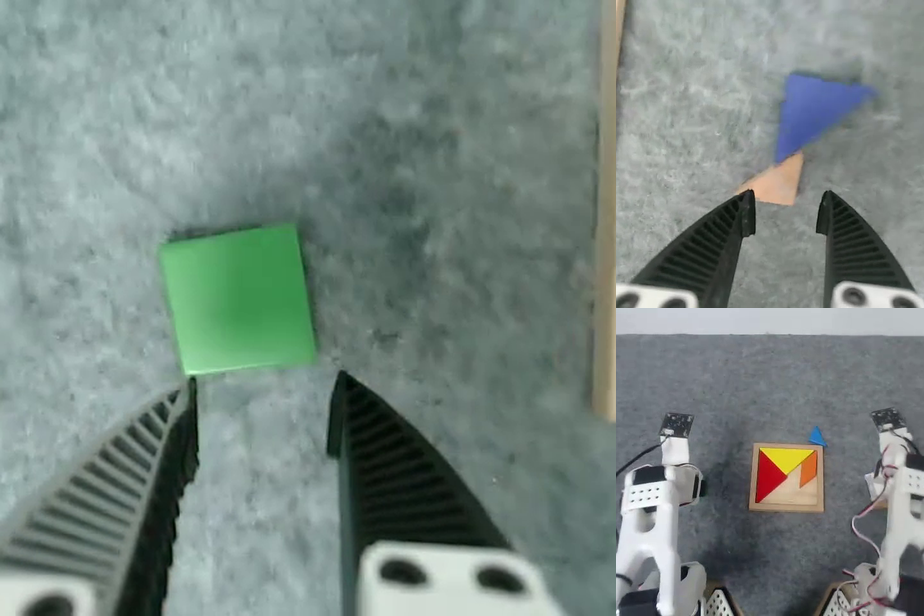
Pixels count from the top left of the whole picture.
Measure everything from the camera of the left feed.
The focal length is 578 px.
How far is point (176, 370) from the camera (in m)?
0.158
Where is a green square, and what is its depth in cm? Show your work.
Pixel: (240, 296)
Edge pixels: (170, 310), (308, 291)
Size in the image = √((308 − 170)² + (310 − 291)²) = 139 px
Actual size ≈ 3.5 cm
Depth = focal length × actual size / size in the image = 578 × 3.5 / 139 = 14.6 cm
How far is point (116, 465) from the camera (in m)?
0.097
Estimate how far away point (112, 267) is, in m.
0.154
